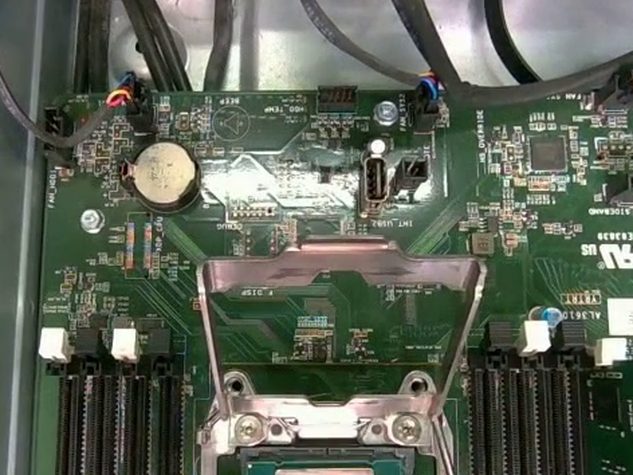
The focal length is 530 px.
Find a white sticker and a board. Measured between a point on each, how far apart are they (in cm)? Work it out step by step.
White sticker: at (629, 318), depth ≈ 16.3 cm
Board: at (519, 177), depth ≈ 17.0 cm
Offset in the image plane ≈ 5.5 cm
Depth offset = 17.0 − 16.3 = 0.7 cm
Total distance = √(offset in the image plane² + depth offset²) = √(5.5² + 0.7²) = 5.5 cm
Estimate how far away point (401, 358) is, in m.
0.163
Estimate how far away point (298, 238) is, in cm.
16.9
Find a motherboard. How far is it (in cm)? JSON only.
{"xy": [578, 399], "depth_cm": 15.5}
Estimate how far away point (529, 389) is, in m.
0.158
